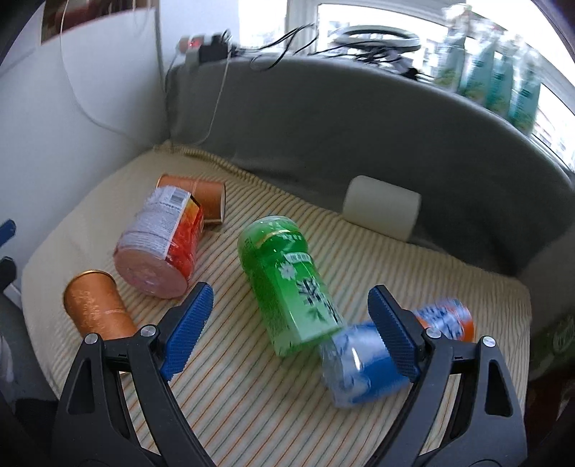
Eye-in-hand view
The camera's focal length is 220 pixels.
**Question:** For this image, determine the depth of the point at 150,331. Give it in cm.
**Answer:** 6.6 centimeters

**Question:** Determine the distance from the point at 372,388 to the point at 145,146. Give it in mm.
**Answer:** 631 millimeters

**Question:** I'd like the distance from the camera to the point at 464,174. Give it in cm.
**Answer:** 21.4 centimeters

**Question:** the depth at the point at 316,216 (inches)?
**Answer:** 11.7 inches

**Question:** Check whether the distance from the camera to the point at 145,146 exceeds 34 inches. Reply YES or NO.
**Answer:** NO

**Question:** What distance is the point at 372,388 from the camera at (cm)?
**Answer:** 10.3 centimeters

